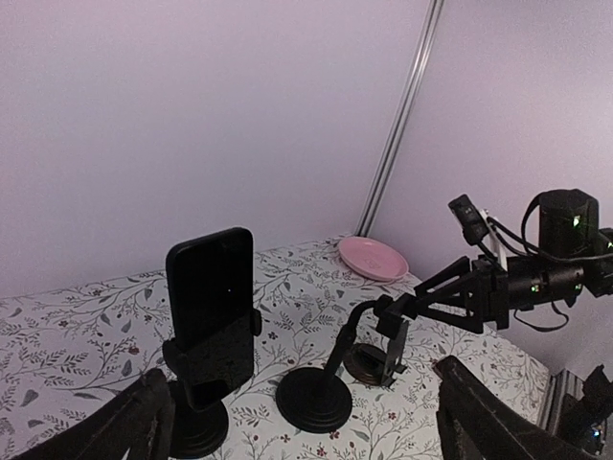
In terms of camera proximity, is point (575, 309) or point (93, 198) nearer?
point (93, 198)

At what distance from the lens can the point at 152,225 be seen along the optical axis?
21.35 inches

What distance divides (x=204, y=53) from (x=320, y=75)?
26.6 centimetres

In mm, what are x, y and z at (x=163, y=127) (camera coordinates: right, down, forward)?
(-224, -156, 474)

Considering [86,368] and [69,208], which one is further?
[69,208]

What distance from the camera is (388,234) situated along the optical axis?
3.178 feet

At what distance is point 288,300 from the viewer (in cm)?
63.0

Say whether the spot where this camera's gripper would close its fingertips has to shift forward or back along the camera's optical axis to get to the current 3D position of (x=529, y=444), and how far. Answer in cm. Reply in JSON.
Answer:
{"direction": "back", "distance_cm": 4.6}

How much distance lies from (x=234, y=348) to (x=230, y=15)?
1.598 ft

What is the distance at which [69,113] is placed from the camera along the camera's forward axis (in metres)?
0.359

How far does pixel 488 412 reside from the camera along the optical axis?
0.063m

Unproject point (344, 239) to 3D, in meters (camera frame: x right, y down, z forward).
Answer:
(0.112, 0.037, 0.887)

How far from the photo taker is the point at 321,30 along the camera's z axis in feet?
1.888

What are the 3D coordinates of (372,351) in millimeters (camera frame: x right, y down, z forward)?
(116, 212, 516)

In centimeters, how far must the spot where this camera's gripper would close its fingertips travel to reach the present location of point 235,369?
18.2

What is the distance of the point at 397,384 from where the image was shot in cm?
48.8

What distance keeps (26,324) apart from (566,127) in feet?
3.674

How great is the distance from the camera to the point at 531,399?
0.493 meters

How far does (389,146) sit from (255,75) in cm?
49.9

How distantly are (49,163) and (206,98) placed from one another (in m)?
0.273

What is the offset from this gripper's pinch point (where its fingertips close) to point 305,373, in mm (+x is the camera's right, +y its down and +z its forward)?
(2, 168, 360)

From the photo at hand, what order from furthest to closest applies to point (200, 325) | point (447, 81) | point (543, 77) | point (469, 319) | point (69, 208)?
point (447, 81), point (543, 77), point (69, 208), point (469, 319), point (200, 325)

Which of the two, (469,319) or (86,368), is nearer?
(469,319)

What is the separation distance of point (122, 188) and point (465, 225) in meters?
0.493

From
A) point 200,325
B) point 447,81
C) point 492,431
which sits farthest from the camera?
point 447,81

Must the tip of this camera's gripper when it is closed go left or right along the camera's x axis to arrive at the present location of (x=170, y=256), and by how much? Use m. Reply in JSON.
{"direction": "left", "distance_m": 0.081}

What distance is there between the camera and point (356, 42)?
2.135ft
